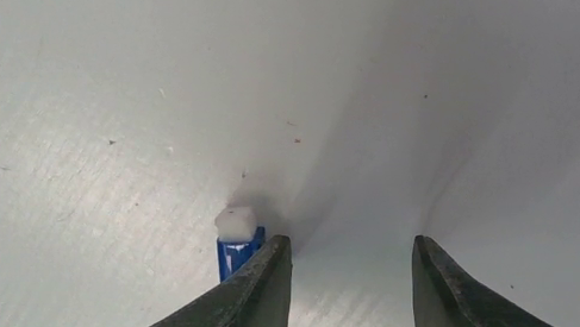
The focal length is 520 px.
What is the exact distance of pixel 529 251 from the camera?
0.482ft

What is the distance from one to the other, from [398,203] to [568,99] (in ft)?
0.186

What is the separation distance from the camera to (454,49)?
0.137m

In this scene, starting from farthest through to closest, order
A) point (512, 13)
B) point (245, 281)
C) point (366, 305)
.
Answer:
point (366, 305), point (512, 13), point (245, 281)

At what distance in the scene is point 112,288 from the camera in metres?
0.161

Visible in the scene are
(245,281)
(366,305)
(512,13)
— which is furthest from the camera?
(366,305)

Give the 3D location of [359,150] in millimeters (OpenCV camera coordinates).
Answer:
(20, -4, 146)

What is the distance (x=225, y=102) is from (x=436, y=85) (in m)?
0.059

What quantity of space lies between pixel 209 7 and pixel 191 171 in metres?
0.045

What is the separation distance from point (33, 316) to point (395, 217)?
0.376ft

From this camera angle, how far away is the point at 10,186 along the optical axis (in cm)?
15.7

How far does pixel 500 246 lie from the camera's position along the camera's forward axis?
0.147 m

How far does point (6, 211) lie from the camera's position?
0.159 meters

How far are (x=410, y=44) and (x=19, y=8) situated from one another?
0.104m

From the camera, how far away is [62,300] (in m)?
0.164

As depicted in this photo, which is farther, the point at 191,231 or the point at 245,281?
the point at 191,231

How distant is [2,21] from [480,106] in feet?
0.428

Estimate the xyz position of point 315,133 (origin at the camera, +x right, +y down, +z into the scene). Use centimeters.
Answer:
(0.8, -0.8, 14.6)

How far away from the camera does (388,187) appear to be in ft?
0.482

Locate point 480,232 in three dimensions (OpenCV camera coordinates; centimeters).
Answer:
(5.7, 2.1, 14.7)

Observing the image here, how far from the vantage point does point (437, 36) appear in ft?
0.450

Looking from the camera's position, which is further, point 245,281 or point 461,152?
point 461,152
